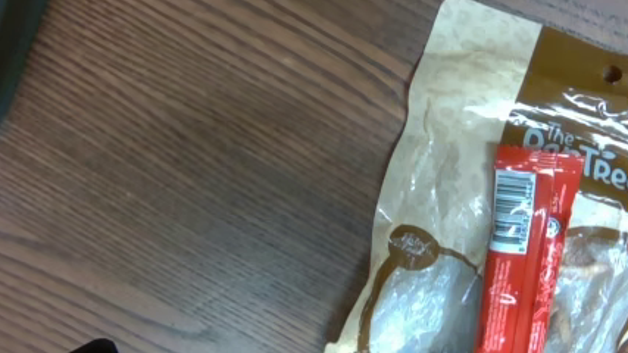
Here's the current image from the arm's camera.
(1) How wide does the hand have to open to take the barcode seen at column 512, row 212? In inches, please.
Solution: It's about 0.6 in across.
(2) Where along the depth axis is the red stick pack, counting from the camera? In inches, please.
Solution: Depth: 7.3 in.
(3) How long does the barcode seen at column 512, row 212 measure from end to end? In inches, please.
Solution: My estimate is 1.2 in.
(4) Determine the distance from the barcode seen at column 512, row 212 to the packet seen at column 516, row 86. In inches, please.
Solution: Around 2.1 in.
